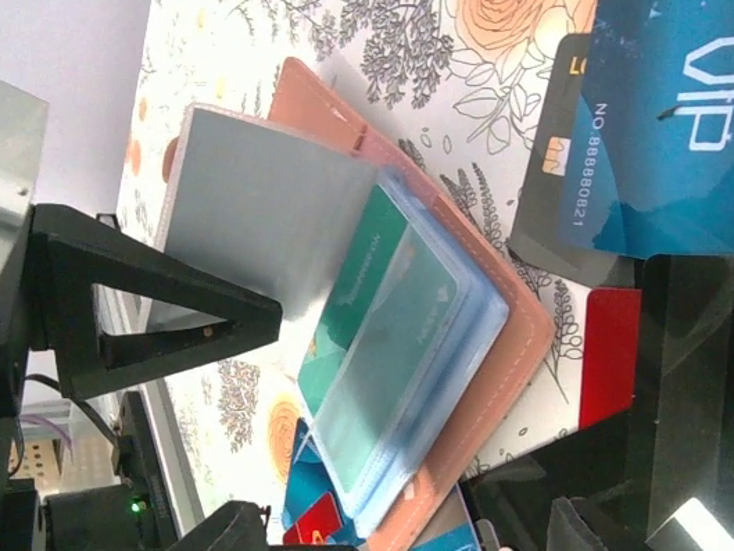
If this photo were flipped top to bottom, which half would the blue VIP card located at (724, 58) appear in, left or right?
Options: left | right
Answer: right
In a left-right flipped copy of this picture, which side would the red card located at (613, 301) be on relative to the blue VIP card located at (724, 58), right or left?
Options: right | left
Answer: right
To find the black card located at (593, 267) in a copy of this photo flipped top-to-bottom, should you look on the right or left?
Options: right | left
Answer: right
